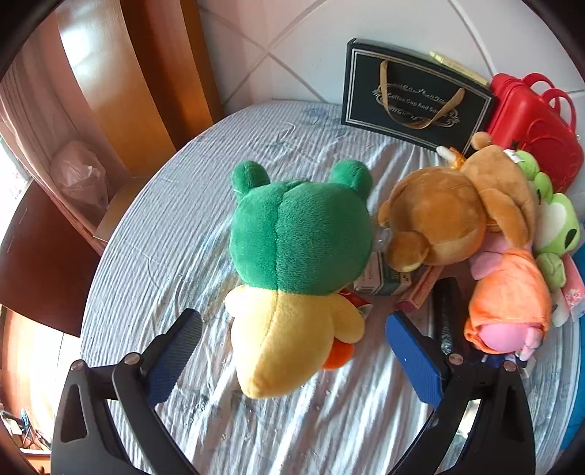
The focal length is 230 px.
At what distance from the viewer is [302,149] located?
362 millimetres

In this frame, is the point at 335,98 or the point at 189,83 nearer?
the point at 189,83

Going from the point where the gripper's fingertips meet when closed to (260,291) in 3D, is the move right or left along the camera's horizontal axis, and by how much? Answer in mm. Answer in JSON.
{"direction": "left", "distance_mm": 22}

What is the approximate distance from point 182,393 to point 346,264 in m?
0.223

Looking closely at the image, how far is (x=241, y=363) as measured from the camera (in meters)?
0.130

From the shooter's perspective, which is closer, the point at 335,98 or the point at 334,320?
the point at 334,320

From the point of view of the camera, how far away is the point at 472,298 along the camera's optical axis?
0.623 ft

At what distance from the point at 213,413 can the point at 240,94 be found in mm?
661

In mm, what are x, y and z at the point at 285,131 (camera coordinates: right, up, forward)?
(-12, 223, 392)

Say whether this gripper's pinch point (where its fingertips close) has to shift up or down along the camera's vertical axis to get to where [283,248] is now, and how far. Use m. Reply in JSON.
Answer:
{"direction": "up", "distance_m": 0.034}

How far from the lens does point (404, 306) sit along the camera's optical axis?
8.26 inches

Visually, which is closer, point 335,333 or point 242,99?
point 335,333

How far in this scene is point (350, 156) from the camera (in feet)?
1.147

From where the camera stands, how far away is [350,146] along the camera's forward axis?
363mm

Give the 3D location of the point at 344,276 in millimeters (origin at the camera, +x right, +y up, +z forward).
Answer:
(37, -21, 157)

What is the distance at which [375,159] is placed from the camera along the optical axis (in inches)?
13.33

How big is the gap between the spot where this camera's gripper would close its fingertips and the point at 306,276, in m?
0.024

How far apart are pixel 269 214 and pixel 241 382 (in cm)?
11.5

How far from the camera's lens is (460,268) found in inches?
9.45

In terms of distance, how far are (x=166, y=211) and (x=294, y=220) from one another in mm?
265

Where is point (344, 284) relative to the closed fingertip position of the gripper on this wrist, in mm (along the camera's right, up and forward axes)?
(39, 7, 32)

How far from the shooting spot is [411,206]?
178mm

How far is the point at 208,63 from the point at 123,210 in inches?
20.28

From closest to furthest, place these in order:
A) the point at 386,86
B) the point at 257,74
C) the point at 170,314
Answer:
1. the point at 170,314
2. the point at 386,86
3. the point at 257,74

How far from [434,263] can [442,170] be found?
95 millimetres

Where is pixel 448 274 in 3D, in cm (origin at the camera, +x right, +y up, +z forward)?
(20.2, -3.5, 23.9)

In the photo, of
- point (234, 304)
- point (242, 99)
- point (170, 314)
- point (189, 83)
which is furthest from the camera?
point (242, 99)
